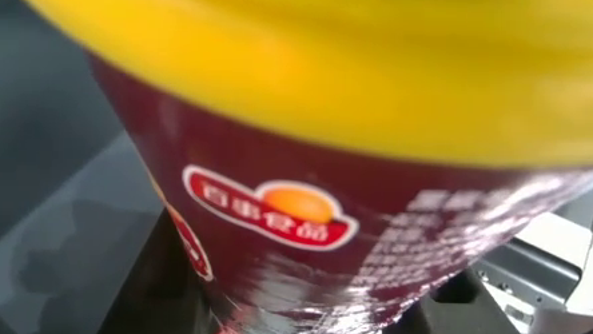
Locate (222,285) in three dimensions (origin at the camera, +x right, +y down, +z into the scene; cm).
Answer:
(-1.2, 1.9, 7.0)

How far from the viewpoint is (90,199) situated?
25.7 cm

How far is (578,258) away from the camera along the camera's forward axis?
1.597 feet

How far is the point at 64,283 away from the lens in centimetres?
22.6

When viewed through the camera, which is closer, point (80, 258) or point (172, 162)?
point (172, 162)

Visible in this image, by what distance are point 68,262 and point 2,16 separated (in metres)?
0.222

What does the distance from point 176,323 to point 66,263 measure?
0.193 meters

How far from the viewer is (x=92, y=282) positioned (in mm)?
231

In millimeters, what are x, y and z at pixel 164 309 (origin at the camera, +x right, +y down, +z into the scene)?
(-24, 26, 77)

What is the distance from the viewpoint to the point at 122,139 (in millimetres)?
287

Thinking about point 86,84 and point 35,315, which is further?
point 86,84

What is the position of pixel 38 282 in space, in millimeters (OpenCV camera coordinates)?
(-141, 63, 222)

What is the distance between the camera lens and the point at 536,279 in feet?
1.595

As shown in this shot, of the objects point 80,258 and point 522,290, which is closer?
point 80,258

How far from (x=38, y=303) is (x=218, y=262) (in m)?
0.207

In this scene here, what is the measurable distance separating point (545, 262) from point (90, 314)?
0.454 m

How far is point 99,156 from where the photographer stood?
27.5cm

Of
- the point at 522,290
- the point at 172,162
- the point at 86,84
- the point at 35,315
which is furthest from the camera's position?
the point at 522,290

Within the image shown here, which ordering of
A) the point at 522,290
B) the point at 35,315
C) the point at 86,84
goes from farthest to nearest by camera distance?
the point at 522,290, the point at 86,84, the point at 35,315

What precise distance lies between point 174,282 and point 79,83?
27.3cm

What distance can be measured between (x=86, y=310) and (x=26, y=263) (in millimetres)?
44

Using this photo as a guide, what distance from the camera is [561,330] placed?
16.19 inches

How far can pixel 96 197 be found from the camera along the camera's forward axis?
0.260 metres
